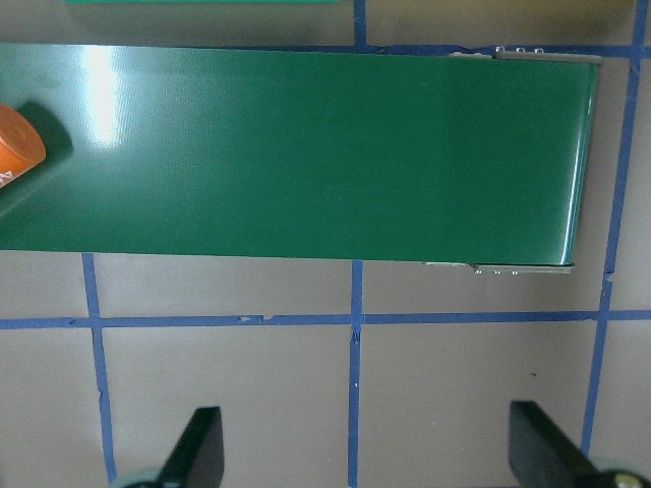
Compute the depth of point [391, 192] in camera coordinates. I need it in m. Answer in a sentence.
Point [391, 192] lies at roughly 0.356 m from the camera.

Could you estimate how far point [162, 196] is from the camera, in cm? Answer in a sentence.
Seen from the camera, point [162, 196] lies at a depth of 35.3 cm.

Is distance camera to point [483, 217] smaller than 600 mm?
yes

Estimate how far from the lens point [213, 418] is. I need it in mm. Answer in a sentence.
Point [213, 418] appears at a camera distance of 136 mm.

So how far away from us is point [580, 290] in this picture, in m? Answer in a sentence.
Seen from the camera, point [580, 290] lies at a depth of 0.449 m.

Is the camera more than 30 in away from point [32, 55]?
no

